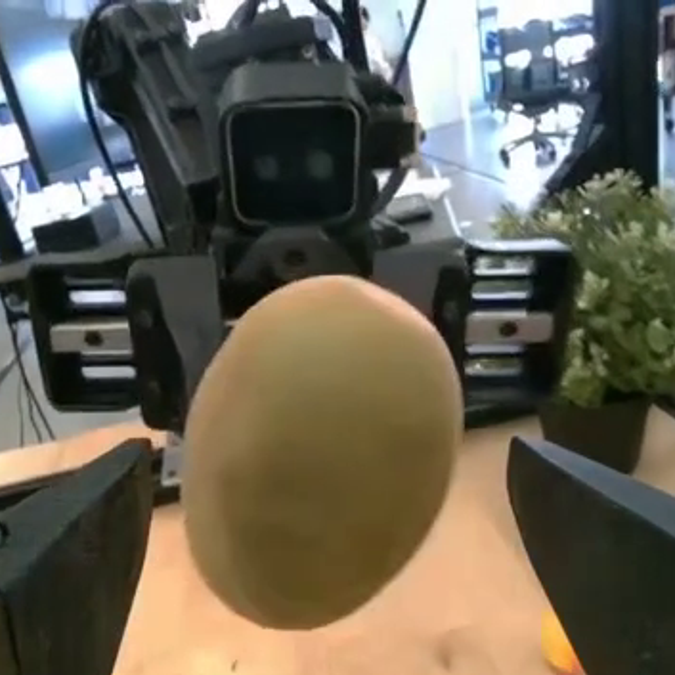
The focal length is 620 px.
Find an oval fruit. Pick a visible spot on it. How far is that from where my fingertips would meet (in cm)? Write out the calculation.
Where the fingertips would meet: pixel (328, 458), depth: about 11.0 cm
Oval fruit: pixel (324, 427), depth: about 10.3 cm
Ahead = object depth - fingertip depth = 10.3 - 11.0 = -0.7 cm
Right of the fingertips: about -0.1 cm
Down from the fingertips: about -0.6 cm
Total distance = sqrt(ahead^2 + right^2 + down^2) = sqrt((-0.7)^2 + (-0.1)^2 + (-0.6)^2) = 0.9 cm
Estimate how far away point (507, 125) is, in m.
4.709
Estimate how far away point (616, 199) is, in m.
0.394
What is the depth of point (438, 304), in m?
0.190
